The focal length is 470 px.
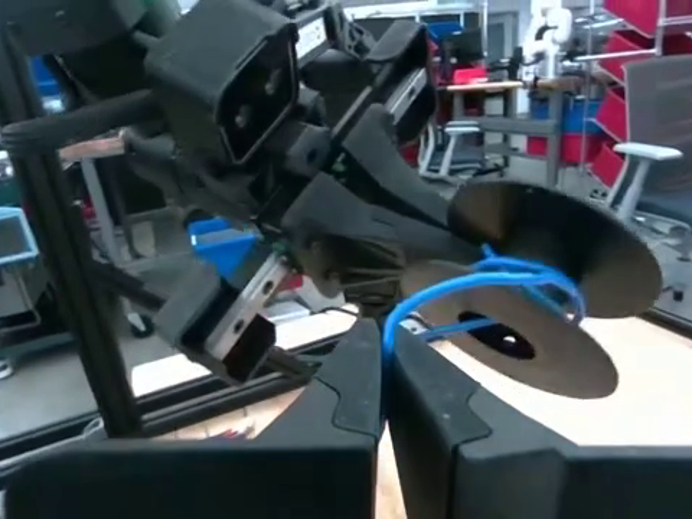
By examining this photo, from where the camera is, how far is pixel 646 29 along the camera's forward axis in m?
2.537

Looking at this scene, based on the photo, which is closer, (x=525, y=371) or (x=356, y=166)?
(x=525, y=371)

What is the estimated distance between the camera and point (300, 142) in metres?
0.182

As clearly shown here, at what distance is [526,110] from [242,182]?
3.800 m

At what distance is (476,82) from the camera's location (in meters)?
3.826

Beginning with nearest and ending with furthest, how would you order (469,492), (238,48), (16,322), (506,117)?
1. (469,492)
2. (238,48)
3. (16,322)
4. (506,117)

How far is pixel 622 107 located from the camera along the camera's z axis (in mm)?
2735

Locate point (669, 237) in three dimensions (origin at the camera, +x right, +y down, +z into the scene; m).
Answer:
(1.324, -0.092, 1.917)

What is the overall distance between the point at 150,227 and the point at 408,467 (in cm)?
332.4

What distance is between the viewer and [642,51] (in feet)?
8.314

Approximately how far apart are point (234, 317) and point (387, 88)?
0.407 ft

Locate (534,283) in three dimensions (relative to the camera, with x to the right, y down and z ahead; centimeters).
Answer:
(5.1, 0.6, 12.8)

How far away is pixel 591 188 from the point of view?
10.888ft

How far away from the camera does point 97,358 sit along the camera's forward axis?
50.0cm

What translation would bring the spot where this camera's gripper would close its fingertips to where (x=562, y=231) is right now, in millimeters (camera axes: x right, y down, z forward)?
(52, -27, 22)

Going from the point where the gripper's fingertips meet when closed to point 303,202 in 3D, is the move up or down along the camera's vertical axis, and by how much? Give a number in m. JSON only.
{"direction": "up", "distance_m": 0.040}

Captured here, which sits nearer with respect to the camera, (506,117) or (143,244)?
(143,244)

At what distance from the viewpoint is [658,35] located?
8.194 feet

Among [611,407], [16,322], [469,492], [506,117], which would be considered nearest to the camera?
[469,492]

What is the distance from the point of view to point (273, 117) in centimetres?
18.5

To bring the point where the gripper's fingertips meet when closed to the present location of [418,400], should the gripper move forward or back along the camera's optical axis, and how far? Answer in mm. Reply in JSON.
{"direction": "back", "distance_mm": 35}

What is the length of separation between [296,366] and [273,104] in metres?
0.481

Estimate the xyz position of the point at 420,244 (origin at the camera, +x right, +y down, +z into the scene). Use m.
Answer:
(0.026, -0.005, 0.166)

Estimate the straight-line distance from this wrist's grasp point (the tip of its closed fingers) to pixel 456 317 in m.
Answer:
0.056

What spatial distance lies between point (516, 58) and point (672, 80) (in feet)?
4.930

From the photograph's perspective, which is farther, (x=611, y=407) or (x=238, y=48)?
(x=611, y=407)

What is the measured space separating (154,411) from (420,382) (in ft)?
1.997
